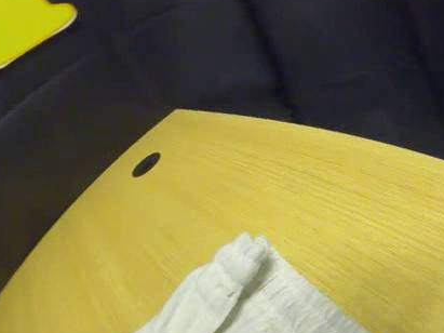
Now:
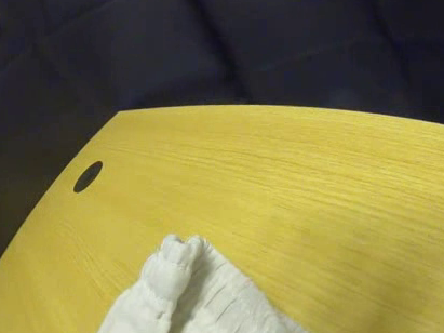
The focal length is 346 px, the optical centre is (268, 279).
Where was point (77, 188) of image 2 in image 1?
[135, 173]
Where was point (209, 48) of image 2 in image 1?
[263, 61]
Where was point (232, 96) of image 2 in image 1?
[280, 107]
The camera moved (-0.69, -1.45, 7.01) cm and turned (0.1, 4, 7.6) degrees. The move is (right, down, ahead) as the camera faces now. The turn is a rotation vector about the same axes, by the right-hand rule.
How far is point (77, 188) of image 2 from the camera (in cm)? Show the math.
In image 1: (135, 173)
Lens distortion: too large to triangulate
Depth by eye ≈ 37.5 cm
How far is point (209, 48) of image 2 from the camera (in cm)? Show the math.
In image 1: (263, 61)
Lens distortion: too large to triangulate
Depth by eye ≈ 41.9 cm
